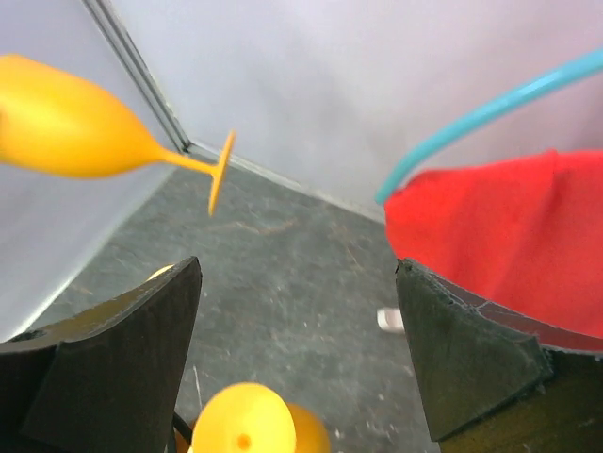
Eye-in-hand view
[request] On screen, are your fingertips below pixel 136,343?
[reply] No
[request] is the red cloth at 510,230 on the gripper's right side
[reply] Yes
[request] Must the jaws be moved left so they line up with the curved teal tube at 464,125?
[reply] No
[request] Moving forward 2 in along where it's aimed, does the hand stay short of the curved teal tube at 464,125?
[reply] Yes
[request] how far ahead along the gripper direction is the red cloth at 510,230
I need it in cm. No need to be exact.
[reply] About 7 cm
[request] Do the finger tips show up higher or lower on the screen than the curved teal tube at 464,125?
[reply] Lower
